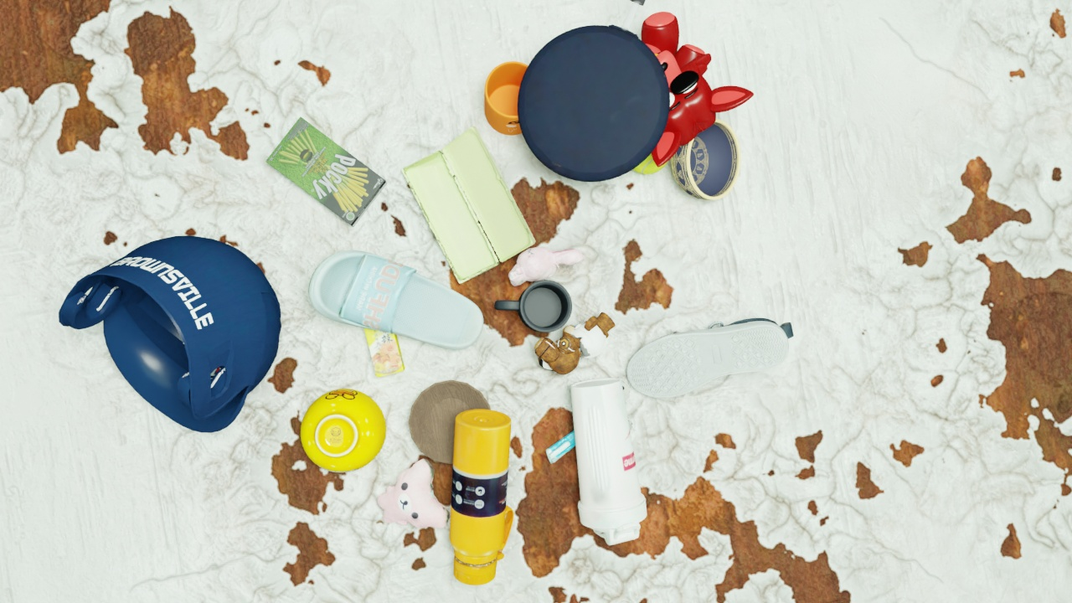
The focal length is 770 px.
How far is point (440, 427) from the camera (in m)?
1.075
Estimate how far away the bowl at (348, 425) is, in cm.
106.1
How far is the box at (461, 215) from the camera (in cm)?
109.2
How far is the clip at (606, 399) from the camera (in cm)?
111.1
